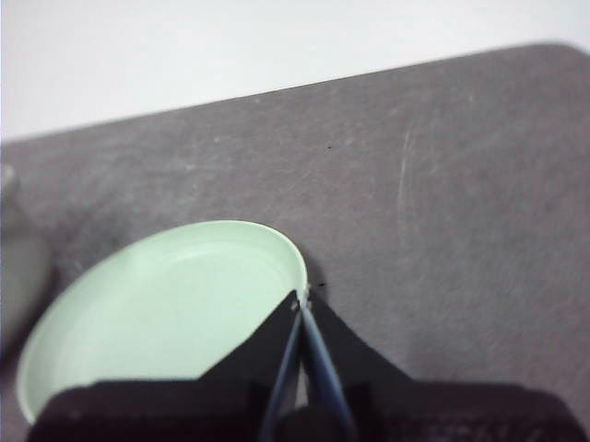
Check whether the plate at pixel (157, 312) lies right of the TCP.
no
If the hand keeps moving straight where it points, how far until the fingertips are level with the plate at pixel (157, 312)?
0.157 metres
